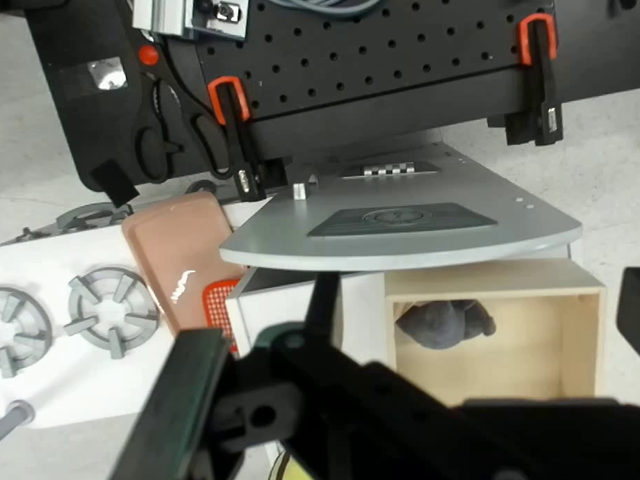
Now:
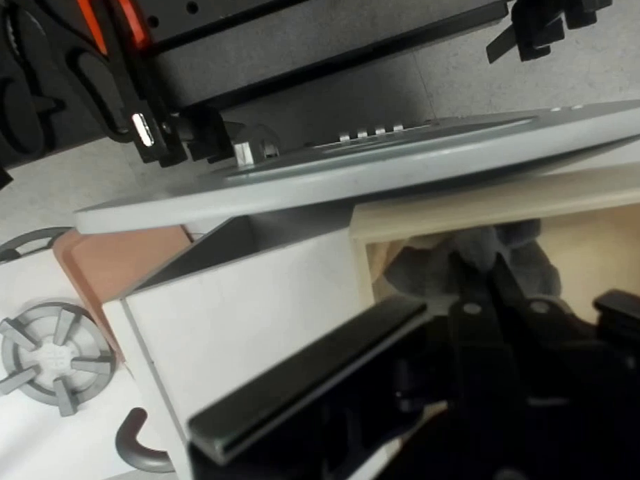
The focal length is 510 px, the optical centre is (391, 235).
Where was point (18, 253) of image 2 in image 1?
[87, 223]
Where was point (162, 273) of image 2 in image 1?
[256, 282]
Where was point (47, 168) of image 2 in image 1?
hidden
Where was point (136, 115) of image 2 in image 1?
[240, 171]
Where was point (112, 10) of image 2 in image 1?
[231, 98]
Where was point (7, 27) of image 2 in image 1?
[153, 94]
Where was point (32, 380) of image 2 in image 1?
[90, 327]
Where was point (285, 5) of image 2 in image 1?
[346, 101]
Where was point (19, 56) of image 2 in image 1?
[157, 112]
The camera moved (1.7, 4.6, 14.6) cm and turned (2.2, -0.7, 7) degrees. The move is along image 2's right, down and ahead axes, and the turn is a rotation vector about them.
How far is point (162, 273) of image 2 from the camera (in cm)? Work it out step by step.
Match in image 1: (256, 282)
Lens distortion: small
Without the rotation = (256, 282) rotated by (-2.2, 0.7, -7) degrees = (270, 317)
Disparity in x = 270 - 162 = 108 px
Pixels from centre = 270 - 391 = -121 px
Depth = (focal length * move right - pixels from centre * move ahead) / disparity = (510 * 1.7 - (-121) * 14.6) / 108 = (867 - (-1766.6)) / 108 = 2633.6 / 108 = 24.4 cm
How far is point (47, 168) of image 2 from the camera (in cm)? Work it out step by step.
Match in image 1: hidden, so can't triangulate
Estimated depth ~ 104.5 cm
